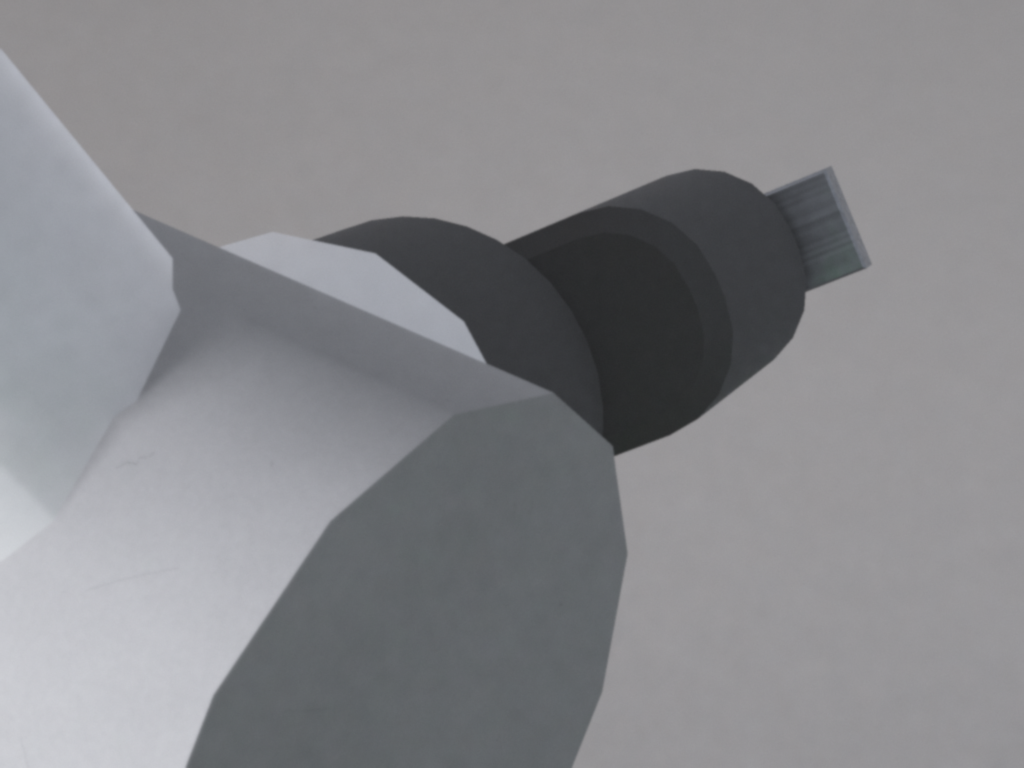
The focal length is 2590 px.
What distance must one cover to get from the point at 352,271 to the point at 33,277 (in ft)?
0.337

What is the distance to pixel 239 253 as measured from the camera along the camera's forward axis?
36.6cm

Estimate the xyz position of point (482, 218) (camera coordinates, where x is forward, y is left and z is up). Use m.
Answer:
(2.786, 0.032, 0.178)

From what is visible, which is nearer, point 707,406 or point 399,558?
point 399,558

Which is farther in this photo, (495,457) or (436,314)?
(436,314)

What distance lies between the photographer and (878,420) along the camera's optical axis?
251.6 cm

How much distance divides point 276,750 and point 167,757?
17mm

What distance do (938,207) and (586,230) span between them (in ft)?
7.997

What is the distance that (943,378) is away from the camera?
2.571 m

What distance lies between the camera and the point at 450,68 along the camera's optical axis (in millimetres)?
3036

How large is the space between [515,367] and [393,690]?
0.110m

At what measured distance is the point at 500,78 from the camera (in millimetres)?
3019

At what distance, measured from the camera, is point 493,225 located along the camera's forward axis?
9.106ft

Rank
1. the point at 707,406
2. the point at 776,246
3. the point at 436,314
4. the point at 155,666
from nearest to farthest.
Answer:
the point at 155,666
the point at 436,314
the point at 707,406
the point at 776,246

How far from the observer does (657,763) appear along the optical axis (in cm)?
214.5

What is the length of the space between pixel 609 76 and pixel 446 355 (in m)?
2.751

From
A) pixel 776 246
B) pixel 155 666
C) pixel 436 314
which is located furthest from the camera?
pixel 776 246

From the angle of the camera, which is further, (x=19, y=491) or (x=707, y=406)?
(x=707, y=406)

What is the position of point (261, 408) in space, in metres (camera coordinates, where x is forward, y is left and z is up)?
(0.280, 0.027, -0.003)

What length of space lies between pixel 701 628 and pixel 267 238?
192.3 cm

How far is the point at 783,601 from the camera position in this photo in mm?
2306

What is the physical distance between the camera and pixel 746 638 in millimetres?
2267

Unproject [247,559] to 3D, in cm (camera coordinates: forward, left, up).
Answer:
(26.6, 2.7, -1.8)
